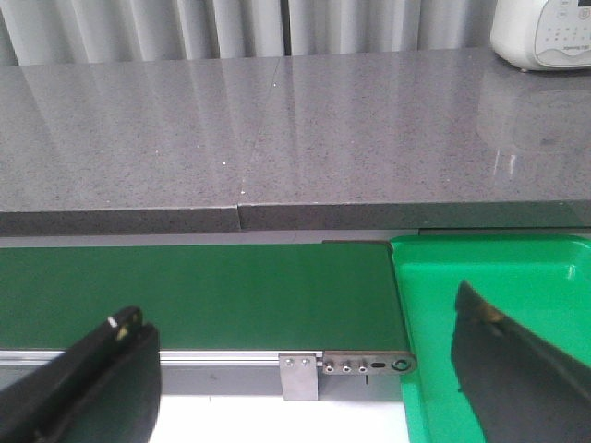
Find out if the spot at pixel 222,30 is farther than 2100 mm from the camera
no
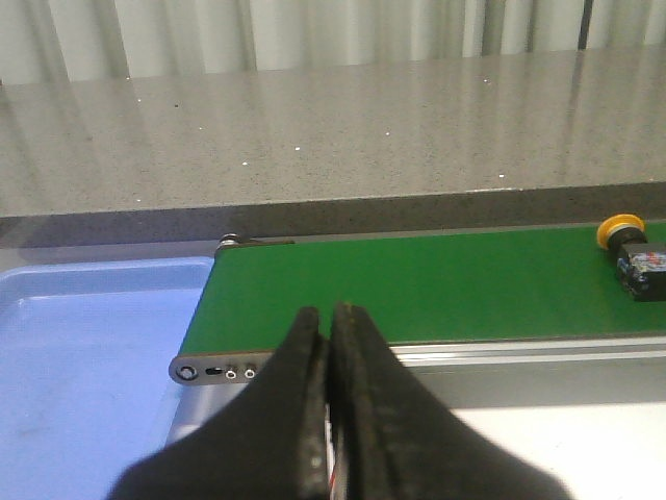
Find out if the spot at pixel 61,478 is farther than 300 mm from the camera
yes
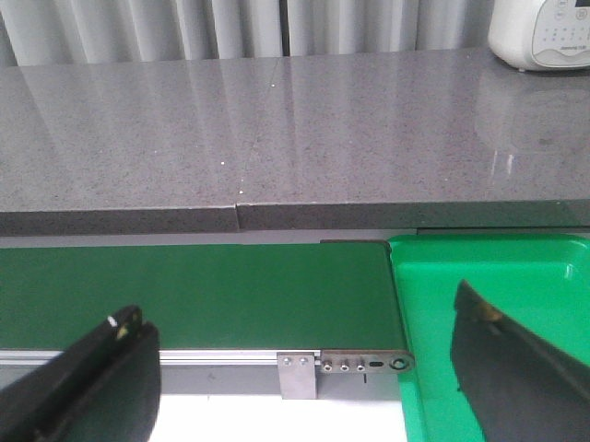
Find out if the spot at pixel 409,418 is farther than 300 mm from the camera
yes
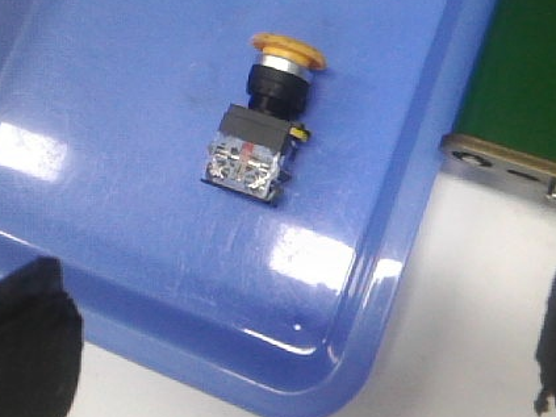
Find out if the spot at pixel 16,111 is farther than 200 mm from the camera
yes
